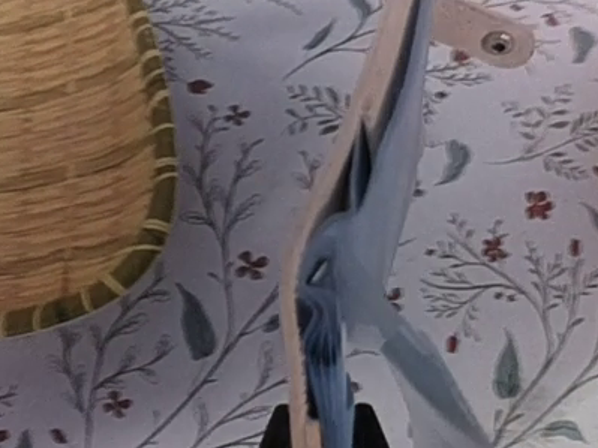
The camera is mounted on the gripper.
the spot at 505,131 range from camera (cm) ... 25
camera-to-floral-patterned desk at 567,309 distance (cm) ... 22
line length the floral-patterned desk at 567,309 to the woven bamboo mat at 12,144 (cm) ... 29
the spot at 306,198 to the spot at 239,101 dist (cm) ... 6
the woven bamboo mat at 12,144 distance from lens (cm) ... 23
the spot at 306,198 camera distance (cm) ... 24
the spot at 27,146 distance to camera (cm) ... 23
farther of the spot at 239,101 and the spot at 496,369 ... spot at 239,101
